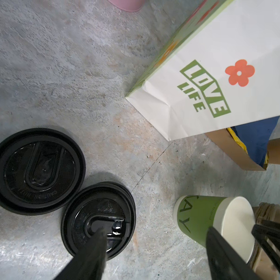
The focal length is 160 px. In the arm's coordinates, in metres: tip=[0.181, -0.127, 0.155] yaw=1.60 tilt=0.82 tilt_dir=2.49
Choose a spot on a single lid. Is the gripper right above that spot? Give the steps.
Single lid: at (35, 170)
Going straight down, the gripper lands at: (100, 200)
Error right in the picture ≈ -0.066 m
Error up in the picture ≈ 0.034 m
Picture right, in the arm's axes = (cos(yaw), sin(yaw)) = (cos(1.60), sin(1.60)) = (-0.029, 1.000)
Picture up, in the arm's axes = (-sin(yaw), cos(yaw)) = (-1.000, -0.029)
Move = error right · picture right + error up · picture up = -0.066 · (-0.029, 1.000) + 0.034 · (-1.000, -0.029) = (-0.032, -0.067) m
Goal = tip + move = (0.181, -0.127) + (-0.032, -0.067) = (0.149, -0.194) m
Distance to move = √((-0.032)² + (-0.067)²) = 0.074 m
Lined up (within 0.02 m)? 0.074 ≥ 0.02, so no
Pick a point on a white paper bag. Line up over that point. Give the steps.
White paper bag: at (251, 61)
Going straight down, the gripper lands at: (100, 200)
Error right in the picture ≈ 0.088 m
Error up in the picture ≈ 0.125 m
Picture right, in the arm's axes = (cos(yaw), sin(yaw)) = (cos(1.60), sin(1.60)) = (-0.029, 1.000)
Picture up, in the arm's axes = (-sin(yaw), cos(yaw)) = (-1.000, -0.029)
Move = error right · picture right + error up · picture up = 0.088 · (-0.029, 1.000) + 0.125 · (-1.000, -0.029) = (-0.128, 0.084) m
Goal = tip + move = (0.181, -0.127) + (-0.128, 0.084) = (0.053, -0.043) m
Distance to move = √((-0.128)² + 0.084²) = 0.153 m
Lined up already (within 0.02 m)? 0.153 ≥ 0.02, so no
